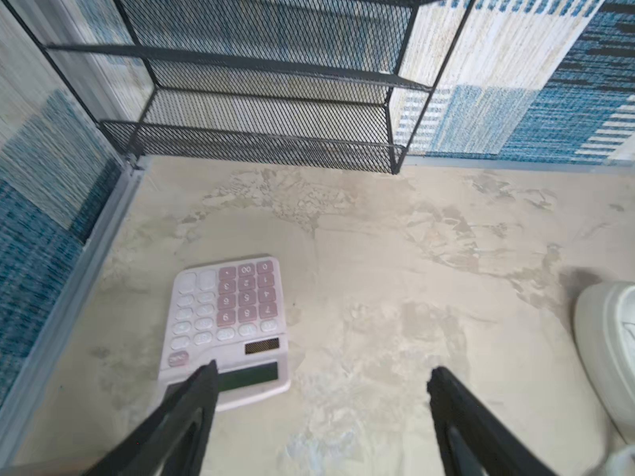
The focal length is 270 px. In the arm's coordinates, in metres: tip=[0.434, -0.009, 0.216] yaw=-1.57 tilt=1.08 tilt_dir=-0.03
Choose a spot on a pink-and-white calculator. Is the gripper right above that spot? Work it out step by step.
Pink-and-white calculator: at (226, 329)
Going straight down, the gripper lands at: (308, 414)
Error right in the image ≈ -0.084 m
Error up in the image ≈ 0.066 m
Image right, in the arm's axes = (cos(yaw), sin(yaw)) = (cos(-1.57), sin(-1.57)) = (0.001, -1.000)
Image up, in the arm's axes = (-sin(yaw), cos(yaw)) = (1.000, 0.001)
Move = error right × image right + error up × image up = -0.084 × (0.001, -1.000) + 0.066 × (1.000, 0.001) = (0.066, 0.084) m
Target = tip + move = (0.434, -0.009) + (0.066, 0.084) = (0.500, 0.075) m
Distance to move = √(0.066² + 0.084²) = 0.107 m
Lined up (within 0.02 m)? 0.107 ≥ 0.02, so no
